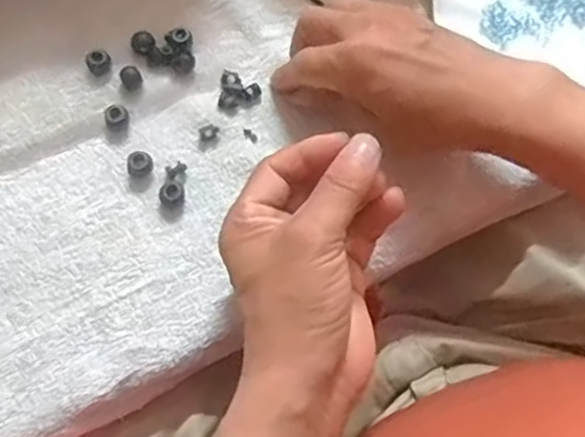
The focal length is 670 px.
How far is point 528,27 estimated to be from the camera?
18.01 inches

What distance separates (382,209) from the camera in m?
0.351

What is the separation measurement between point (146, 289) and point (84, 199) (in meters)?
0.067

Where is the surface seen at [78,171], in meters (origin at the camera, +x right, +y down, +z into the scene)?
(-0.129, -0.028, 0.392)

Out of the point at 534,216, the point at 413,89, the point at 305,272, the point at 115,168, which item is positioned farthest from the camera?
the point at 534,216

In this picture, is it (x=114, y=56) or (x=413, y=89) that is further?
(x=114, y=56)

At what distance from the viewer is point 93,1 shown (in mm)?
430

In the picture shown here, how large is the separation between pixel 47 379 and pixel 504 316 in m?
0.291

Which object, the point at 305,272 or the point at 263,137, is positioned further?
the point at 263,137

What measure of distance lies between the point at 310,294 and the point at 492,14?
265 millimetres

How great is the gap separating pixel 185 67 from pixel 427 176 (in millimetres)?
166

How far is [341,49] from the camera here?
1.160 feet

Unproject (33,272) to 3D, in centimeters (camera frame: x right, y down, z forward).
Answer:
(-14.5, 3.0, 36.8)

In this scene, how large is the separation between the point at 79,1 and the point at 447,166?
0.262 metres

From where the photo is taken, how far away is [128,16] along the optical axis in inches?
16.90

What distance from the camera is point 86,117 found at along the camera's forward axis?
15.92 inches

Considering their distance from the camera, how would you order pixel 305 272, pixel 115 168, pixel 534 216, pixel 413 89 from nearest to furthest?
1. pixel 305 272
2. pixel 413 89
3. pixel 115 168
4. pixel 534 216

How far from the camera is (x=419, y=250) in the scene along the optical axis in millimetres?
401

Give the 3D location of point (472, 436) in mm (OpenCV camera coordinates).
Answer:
(78, 95, 304)

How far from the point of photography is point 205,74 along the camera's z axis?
42.1 cm

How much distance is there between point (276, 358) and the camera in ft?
0.962

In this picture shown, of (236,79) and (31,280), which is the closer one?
(31,280)

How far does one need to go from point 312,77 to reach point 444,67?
0.236 ft
